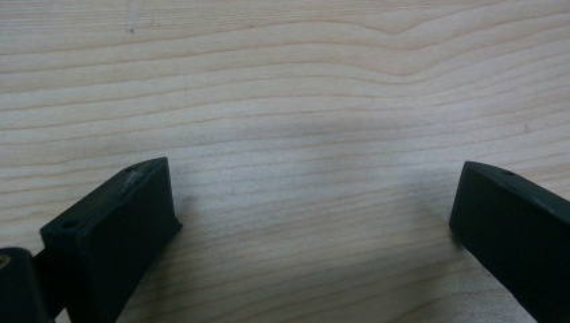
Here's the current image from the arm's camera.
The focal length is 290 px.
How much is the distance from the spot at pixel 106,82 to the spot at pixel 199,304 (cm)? 9.8 centimeters
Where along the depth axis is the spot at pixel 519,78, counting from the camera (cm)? 12.4 centimeters
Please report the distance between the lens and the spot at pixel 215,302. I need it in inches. 3.5 inches
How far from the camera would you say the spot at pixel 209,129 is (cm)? 11.4 centimeters
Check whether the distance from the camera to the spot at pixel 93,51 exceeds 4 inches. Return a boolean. true
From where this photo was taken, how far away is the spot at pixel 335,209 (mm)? 101 millimeters
